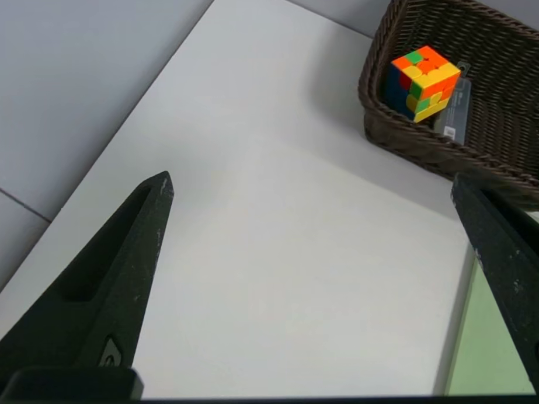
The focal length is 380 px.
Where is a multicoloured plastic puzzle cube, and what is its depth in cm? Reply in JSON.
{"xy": [421, 76], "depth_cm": 41.2}
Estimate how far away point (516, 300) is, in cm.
9.0
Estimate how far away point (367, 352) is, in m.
0.375
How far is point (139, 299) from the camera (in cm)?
9.0
